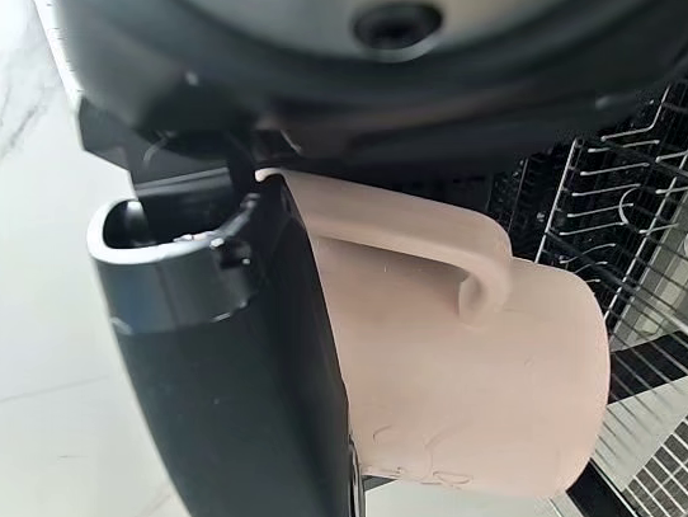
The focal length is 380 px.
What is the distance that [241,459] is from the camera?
0.209ft

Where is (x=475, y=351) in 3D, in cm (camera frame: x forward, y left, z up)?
(10.1, -3.6, -2.5)

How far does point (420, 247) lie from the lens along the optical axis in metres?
0.083

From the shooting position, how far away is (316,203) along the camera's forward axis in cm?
8.3

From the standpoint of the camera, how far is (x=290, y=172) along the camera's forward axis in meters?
0.085

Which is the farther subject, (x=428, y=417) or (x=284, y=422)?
(x=428, y=417)

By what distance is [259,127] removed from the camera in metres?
0.058

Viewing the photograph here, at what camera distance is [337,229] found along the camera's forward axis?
0.081 meters

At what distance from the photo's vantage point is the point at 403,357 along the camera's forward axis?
0.099 m

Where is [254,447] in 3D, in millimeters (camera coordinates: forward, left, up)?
(64, 15, -33)

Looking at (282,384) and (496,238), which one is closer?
(282,384)

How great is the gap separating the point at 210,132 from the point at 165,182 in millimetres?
11

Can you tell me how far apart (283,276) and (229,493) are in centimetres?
4.0

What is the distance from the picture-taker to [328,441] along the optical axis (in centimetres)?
7.1

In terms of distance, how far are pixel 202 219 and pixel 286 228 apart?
13mm

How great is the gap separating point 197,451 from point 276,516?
0.067 ft

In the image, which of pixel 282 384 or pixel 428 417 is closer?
pixel 282 384
